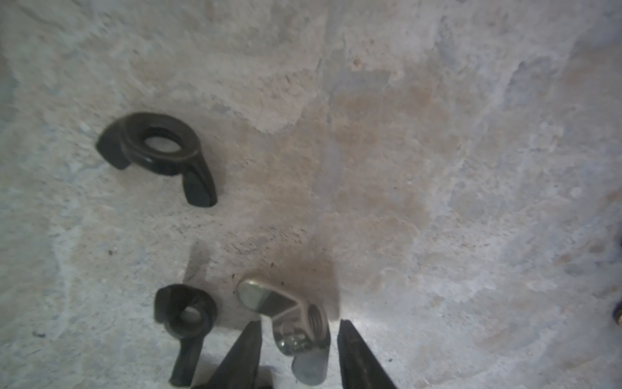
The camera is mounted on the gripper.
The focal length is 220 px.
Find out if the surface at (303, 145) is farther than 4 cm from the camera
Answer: Yes
